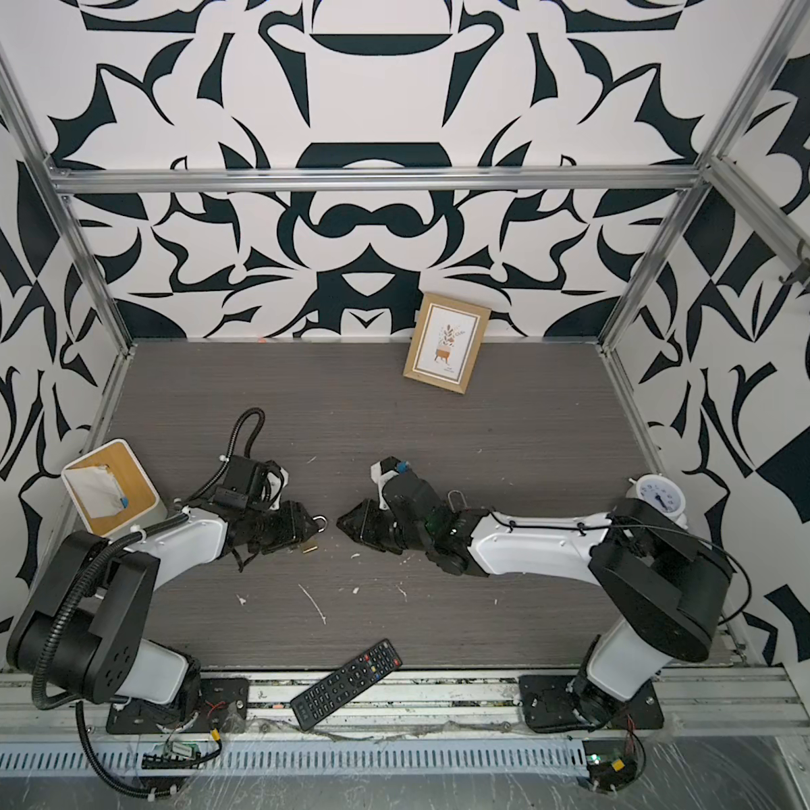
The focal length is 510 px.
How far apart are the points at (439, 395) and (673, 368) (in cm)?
47.8
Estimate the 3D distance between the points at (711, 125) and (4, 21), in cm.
117.2
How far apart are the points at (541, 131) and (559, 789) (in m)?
1.030
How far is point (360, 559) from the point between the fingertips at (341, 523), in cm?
8.1
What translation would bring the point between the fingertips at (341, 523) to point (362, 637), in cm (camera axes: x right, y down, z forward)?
3.3, 17.0, -5.4
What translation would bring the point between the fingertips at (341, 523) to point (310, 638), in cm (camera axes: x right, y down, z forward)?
-5.1, 17.1, -5.3
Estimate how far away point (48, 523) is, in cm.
96.4
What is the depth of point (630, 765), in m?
0.712
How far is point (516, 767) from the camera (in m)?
0.714
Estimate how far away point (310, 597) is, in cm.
86.3
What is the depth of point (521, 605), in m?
0.855
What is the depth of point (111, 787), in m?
0.687
